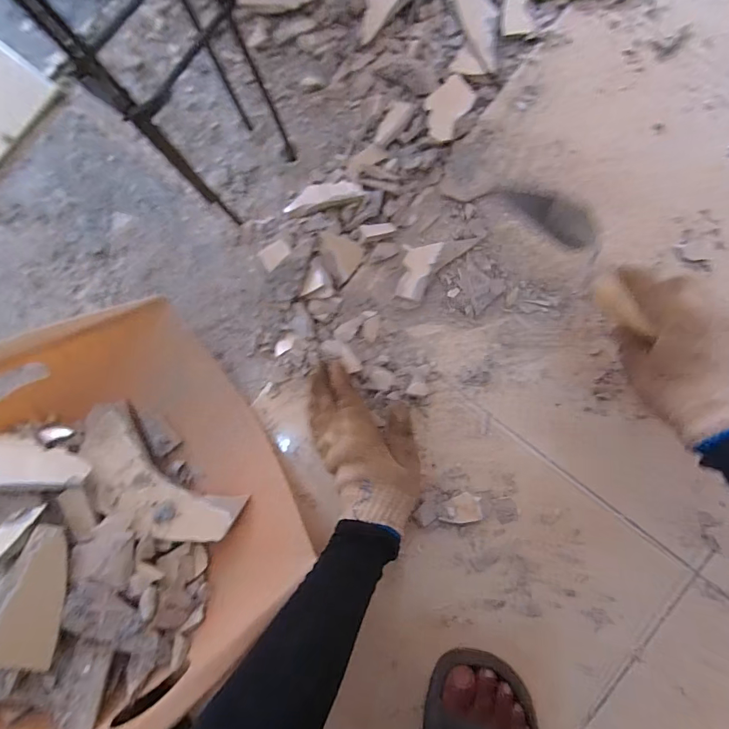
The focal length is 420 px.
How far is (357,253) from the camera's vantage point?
51.3 cm

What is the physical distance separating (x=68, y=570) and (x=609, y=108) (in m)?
0.788

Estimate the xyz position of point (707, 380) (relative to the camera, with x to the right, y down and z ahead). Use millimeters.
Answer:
(257, 12, 313)

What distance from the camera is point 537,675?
1.474 feet

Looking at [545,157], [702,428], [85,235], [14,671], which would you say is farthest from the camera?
[85,235]

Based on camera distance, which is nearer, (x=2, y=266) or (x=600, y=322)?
(x=600, y=322)

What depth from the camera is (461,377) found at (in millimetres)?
484

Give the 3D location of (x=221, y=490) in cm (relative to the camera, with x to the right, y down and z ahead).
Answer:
(-16.6, 14.6, 48.6)

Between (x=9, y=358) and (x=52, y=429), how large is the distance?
91mm

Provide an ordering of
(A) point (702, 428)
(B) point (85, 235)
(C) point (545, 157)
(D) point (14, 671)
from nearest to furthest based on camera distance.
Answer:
(A) point (702, 428) < (D) point (14, 671) < (C) point (545, 157) < (B) point (85, 235)

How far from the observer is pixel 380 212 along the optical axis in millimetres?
498

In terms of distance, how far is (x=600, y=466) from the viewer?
0.461 m

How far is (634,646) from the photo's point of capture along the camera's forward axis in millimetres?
441

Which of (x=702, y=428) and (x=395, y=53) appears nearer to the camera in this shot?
(x=702, y=428)

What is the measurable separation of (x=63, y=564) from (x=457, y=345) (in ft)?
1.544

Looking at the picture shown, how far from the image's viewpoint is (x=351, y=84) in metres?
0.541

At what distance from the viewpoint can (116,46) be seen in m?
0.581

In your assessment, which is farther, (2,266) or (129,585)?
(2,266)

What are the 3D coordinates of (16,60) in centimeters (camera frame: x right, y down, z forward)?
(-50.6, -44.2, 60.7)

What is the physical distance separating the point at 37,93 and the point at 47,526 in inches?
23.89

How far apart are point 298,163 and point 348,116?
8.6 cm

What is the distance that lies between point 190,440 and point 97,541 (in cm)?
13.6

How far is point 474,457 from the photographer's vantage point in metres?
0.476
